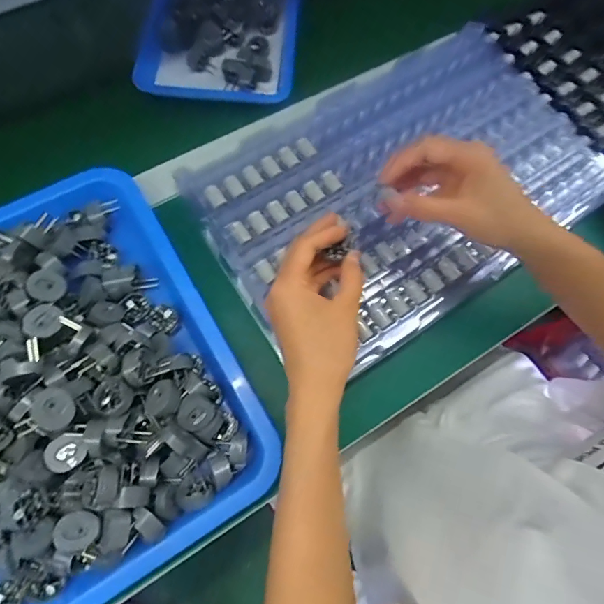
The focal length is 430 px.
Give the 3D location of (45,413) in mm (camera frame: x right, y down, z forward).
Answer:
(-179, 78, 310)

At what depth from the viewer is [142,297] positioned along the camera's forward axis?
40.2cm

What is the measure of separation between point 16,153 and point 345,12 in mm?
753

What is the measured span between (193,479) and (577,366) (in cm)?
52.0

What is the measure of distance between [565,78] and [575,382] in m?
0.342

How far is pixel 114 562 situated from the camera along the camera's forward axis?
31.8 centimetres

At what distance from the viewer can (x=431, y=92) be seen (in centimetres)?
44.2

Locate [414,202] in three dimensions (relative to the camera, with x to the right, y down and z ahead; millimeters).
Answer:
(86, -76, 326)

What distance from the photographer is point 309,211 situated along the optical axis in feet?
1.286

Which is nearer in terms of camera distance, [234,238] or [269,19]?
[234,238]

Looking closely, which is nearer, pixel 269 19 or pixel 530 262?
pixel 530 262

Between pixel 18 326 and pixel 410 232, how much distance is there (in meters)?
0.333

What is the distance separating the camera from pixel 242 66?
48.7cm

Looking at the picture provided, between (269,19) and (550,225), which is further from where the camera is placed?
(269,19)

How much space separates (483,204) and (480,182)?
0.63 inches

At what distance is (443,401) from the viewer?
1.574 feet

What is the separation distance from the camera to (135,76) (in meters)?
0.478

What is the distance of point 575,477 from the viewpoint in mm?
214

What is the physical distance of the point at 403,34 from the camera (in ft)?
2.619

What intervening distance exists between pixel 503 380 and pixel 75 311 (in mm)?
471

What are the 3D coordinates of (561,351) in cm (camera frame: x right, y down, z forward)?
(36.2, 6.9, 60.1)

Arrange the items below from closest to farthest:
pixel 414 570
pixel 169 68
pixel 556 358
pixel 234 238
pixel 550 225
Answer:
pixel 414 570
pixel 550 225
pixel 234 238
pixel 169 68
pixel 556 358

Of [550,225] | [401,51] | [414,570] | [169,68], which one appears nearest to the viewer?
[414,570]
